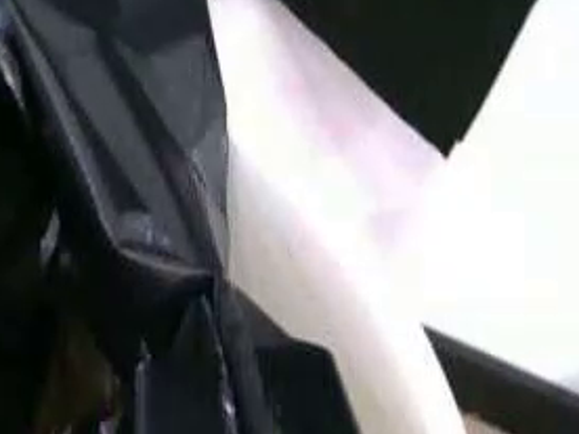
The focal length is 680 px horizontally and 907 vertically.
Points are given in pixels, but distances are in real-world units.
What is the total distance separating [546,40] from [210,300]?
36.1 centimetres

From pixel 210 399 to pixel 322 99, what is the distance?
372 mm

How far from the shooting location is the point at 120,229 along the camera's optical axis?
0.456 feet

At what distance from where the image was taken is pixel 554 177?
48.9 cm

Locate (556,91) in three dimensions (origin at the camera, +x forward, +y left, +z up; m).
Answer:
(0.460, -0.156, 0.055)

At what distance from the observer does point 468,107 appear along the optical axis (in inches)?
15.69

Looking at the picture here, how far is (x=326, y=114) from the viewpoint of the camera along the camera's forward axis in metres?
0.477

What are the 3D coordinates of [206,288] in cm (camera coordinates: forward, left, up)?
(13.4, 1.7, -1.0)

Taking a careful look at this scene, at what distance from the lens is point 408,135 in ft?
1.571

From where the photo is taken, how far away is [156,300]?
5.26 inches

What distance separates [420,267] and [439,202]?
46mm

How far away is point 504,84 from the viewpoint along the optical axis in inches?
18.06

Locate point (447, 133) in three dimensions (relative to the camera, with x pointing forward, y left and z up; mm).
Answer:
(409, -84, 33)

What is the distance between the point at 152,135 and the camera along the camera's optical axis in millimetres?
159

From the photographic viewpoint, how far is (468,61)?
0.390 metres
